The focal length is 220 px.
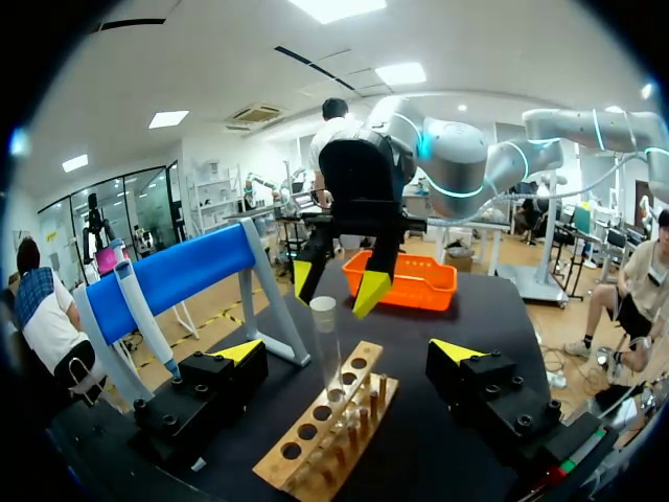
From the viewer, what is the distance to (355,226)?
227 mm

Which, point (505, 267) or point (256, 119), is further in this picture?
point (256, 119)

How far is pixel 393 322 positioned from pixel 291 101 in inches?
158.97

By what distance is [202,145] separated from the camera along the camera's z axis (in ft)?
11.62

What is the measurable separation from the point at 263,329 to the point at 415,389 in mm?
362

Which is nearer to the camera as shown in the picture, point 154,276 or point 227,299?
point 154,276

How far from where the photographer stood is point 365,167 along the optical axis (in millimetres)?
188

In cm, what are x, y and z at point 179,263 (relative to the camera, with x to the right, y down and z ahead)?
(-21.0, 0.3, 22.6)

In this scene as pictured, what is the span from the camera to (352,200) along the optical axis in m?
0.22

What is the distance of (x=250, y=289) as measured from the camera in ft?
1.29

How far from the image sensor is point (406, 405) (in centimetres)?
28.1

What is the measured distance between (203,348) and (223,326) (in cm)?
32.2

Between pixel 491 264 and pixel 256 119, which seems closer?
pixel 491 264

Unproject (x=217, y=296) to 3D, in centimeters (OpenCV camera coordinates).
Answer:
(-144.7, 40.9, 223.0)

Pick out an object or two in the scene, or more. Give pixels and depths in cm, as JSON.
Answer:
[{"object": "rack", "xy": [325, 429], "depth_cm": 18.3}]

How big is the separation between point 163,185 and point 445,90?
6270 mm

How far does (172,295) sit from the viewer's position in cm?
21.2

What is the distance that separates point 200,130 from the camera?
3183 mm
